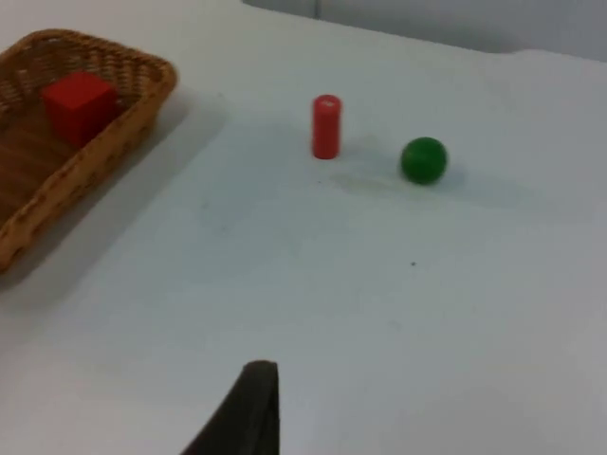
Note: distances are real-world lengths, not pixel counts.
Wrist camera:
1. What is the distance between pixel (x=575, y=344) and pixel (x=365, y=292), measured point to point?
about 16.3 centimetres
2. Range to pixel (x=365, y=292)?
about 48.0 centimetres
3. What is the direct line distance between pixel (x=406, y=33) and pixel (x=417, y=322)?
about 46.7 centimetres
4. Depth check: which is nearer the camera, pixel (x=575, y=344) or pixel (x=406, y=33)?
pixel (x=575, y=344)
